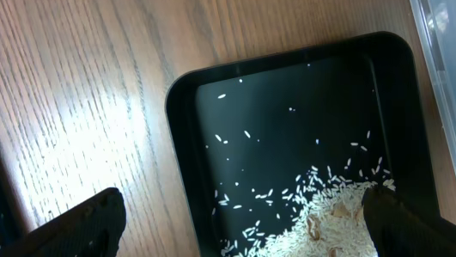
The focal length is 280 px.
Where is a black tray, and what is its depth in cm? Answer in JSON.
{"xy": [344, 81], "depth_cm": 24.2}
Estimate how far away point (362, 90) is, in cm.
24.4
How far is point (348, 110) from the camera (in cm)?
24.4
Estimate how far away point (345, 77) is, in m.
0.242
